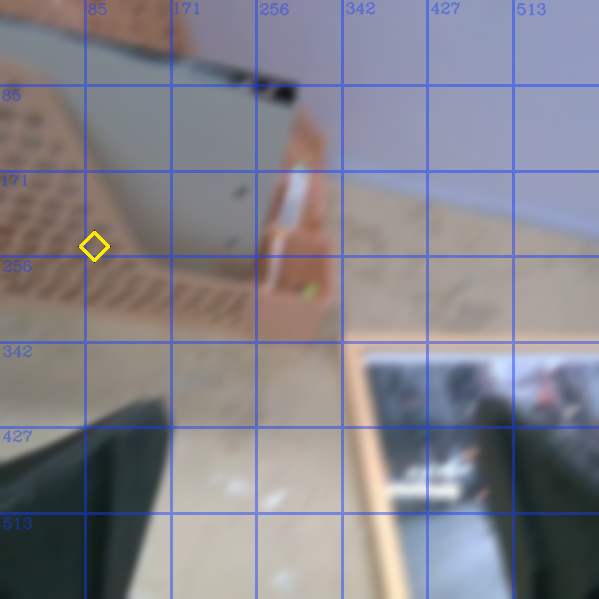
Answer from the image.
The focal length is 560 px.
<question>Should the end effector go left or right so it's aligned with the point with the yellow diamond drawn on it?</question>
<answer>Left</answer>
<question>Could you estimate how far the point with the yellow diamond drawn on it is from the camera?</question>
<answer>47.1 cm</answer>
